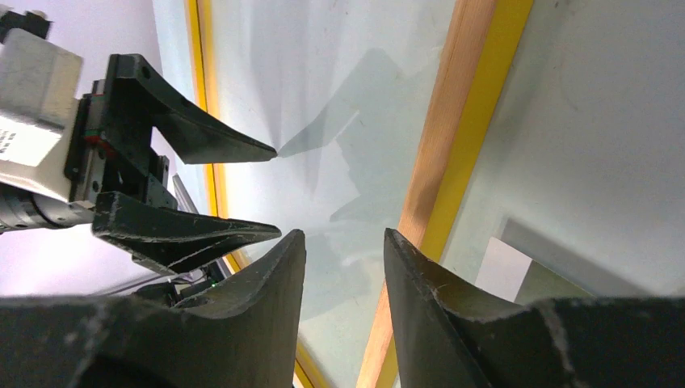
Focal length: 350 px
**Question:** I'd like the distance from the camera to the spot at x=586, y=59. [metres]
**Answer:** 0.100 m

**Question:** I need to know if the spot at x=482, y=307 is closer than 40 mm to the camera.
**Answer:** nope

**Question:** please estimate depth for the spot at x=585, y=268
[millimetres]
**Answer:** 115 mm

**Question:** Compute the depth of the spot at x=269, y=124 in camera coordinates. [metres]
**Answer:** 0.290 m

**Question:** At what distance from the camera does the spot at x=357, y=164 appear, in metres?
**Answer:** 0.205 m

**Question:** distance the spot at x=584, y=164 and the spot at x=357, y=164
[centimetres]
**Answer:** 11.9 cm

